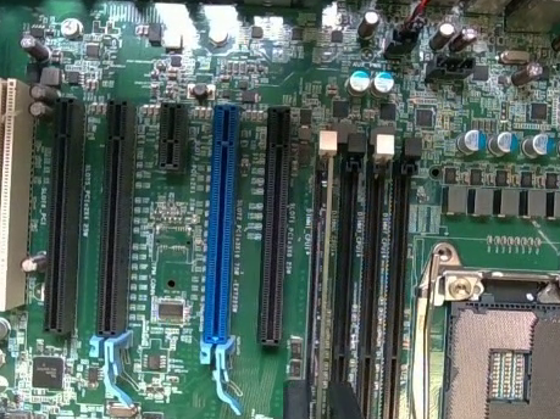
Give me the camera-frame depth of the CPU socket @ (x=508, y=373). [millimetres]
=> about 188mm
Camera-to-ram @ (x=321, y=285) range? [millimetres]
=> about 189mm
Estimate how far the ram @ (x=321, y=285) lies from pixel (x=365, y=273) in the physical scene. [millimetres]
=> about 18mm
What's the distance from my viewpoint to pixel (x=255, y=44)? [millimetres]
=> about 193mm
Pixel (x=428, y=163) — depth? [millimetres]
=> about 192mm
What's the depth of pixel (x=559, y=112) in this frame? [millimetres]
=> about 192mm
